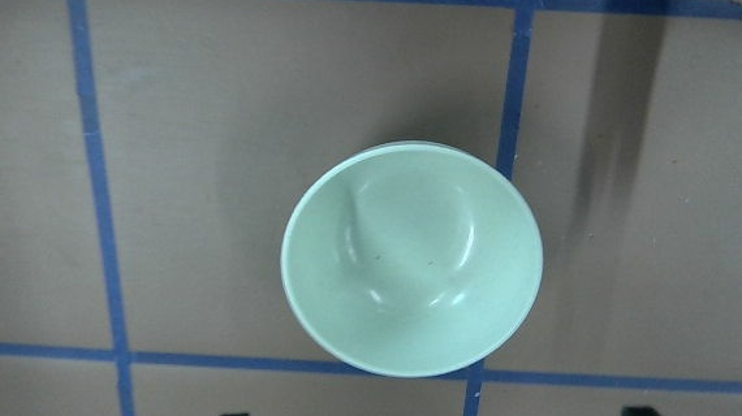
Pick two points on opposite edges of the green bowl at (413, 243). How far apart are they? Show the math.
True span ≈ 12.2 cm
Edges: (297, 317), (524, 203)
Apparent span = √((524 − 297)² + (317 − 203)²) = 254 px
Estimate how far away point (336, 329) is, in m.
0.309
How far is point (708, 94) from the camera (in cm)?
30.7
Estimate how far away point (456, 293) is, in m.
0.330
